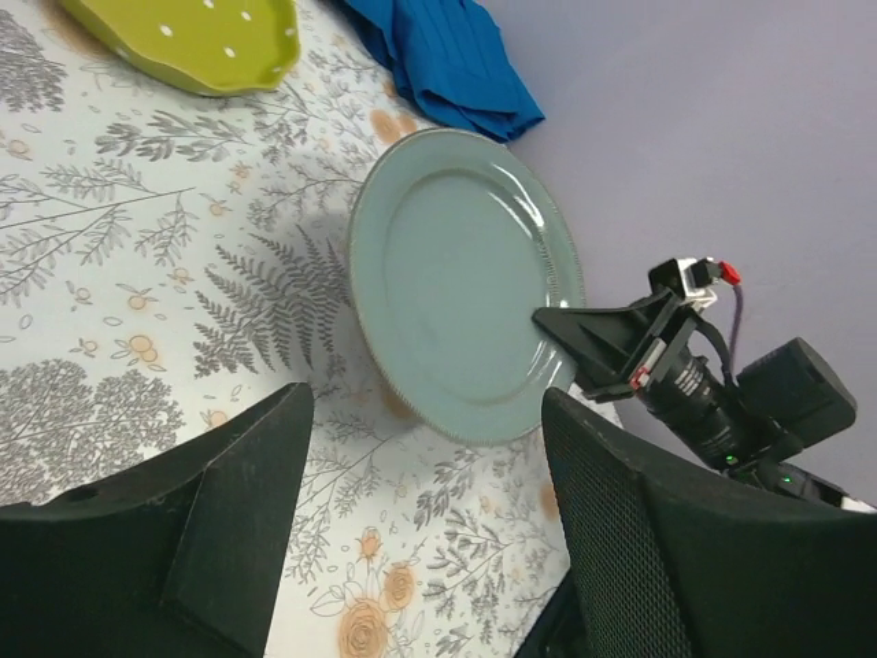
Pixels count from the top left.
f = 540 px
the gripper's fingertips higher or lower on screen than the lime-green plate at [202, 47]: lower
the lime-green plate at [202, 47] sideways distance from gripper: left 6.3 in
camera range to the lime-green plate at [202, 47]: 14.7 in
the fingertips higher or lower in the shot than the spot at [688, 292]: lower
